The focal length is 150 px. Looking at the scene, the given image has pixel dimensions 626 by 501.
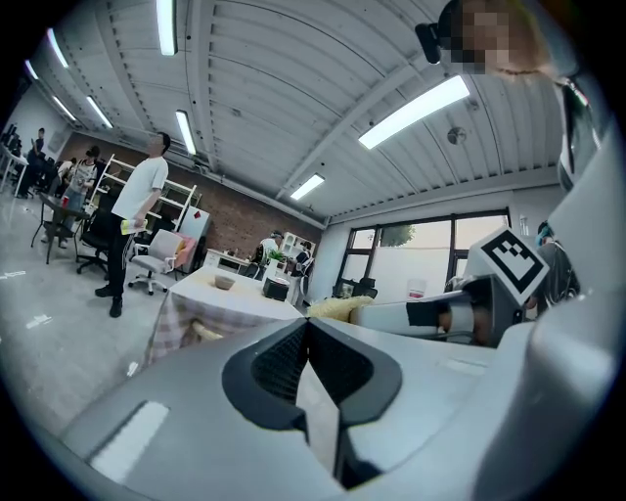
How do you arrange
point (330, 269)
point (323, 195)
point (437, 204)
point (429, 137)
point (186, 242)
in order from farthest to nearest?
1. point (330, 269)
2. point (323, 195)
3. point (186, 242)
4. point (437, 204)
5. point (429, 137)

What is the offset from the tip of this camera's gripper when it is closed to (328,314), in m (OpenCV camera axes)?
(0.010, 0.011, 0.025)

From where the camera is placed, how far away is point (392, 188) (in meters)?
2.492

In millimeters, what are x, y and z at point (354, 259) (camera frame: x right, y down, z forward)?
(1221, 314, 3880)

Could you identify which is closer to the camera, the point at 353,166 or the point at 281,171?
the point at 353,166

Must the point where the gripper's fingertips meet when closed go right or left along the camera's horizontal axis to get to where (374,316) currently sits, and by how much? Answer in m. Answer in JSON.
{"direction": "right", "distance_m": 0.047}

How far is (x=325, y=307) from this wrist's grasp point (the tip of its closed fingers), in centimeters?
3.3

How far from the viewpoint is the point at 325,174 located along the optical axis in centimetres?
278.4

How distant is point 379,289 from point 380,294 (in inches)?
4.70

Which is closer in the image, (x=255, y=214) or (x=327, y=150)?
(x=327, y=150)

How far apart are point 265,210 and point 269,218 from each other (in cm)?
26.3

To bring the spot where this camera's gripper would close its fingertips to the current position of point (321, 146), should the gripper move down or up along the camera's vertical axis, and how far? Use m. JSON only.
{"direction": "up", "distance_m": 1.549}

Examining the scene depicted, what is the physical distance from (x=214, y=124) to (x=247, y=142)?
73.9 centimetres

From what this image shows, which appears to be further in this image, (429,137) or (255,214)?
(255,214)

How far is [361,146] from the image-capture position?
185.1cm

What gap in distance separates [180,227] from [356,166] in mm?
3878

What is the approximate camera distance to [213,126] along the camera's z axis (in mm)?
2020

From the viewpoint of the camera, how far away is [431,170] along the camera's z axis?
172.3cm

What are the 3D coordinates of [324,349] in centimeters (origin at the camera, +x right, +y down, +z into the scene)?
(0.9, 6.1, 7.8)

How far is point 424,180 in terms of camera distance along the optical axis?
77.86 inches

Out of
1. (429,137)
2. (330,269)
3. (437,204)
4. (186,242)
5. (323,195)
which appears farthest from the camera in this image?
(330,269)

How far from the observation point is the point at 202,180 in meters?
3.381

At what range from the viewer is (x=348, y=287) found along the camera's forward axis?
3.742 m

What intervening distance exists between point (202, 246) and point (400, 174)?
4.473 m

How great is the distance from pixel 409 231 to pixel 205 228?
462.4 cm

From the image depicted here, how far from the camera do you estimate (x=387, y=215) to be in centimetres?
308.9

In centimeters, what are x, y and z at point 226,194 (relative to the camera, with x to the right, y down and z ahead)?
(-233.1, -152.2, 371.5)
